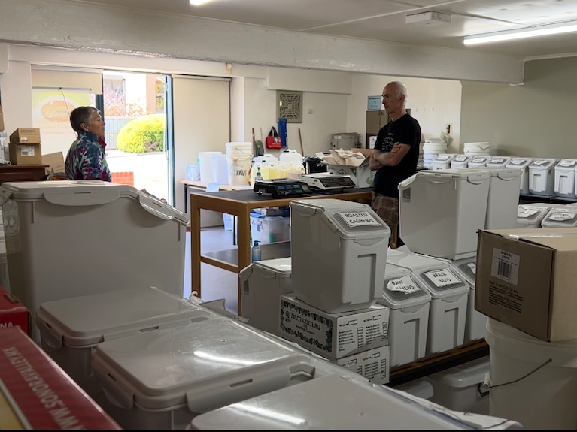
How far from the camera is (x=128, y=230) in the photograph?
1879 mm

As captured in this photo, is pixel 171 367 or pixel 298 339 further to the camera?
pixel 298 339

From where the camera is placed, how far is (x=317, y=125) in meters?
9.46

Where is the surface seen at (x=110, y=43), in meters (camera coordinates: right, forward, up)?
(-1.24, 4.03, 1.20)

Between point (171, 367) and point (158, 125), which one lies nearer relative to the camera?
point (171, 367)

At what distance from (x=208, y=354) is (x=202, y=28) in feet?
12.5

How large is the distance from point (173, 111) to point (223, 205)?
14.4 feet

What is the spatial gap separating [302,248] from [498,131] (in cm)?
560

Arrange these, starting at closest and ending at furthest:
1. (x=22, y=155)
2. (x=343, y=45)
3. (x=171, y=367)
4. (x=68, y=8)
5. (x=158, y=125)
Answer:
(x=171, y=367), (x=68, y=8), (x=343, y=45), (x=22, y=155), (x=158, y=125)

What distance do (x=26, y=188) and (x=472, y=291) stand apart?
7.34ft

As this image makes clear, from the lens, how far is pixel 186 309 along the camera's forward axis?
54.3 inches

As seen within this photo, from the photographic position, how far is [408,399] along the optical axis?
105cm

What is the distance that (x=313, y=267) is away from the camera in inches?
99.0

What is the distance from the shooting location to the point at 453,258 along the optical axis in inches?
123

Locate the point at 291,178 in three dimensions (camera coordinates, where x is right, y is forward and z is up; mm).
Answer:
(26, 5090, 331)

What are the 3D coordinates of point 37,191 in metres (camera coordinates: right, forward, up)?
(-0.74, 1.71, 0.07)

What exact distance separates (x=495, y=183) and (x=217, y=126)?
605 centimetres

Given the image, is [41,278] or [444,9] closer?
[41,278]

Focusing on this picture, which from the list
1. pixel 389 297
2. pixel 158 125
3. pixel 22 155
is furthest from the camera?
pixel 158 125

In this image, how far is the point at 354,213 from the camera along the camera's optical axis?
2.47m

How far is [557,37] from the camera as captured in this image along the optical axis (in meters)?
5.37

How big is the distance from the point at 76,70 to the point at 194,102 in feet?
5.79

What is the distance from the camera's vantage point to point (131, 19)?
13.5 feet
